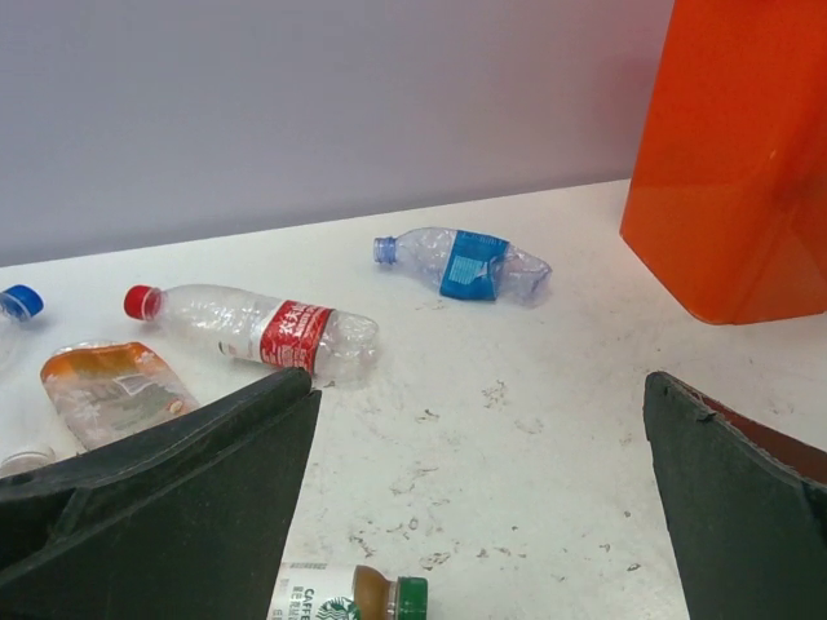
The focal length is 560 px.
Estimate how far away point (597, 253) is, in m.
0.756
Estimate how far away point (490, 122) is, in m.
0.772
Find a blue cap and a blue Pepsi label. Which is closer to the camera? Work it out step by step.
Blue cap: at (21, 302), depth ≈ 48.8 cm
Blue Pepsi label: at (477, 252), depth ≈ 65.3 cm
Depths: 48.8 < 65.3
Closer to the camera: blue cap
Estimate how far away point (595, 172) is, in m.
0.938
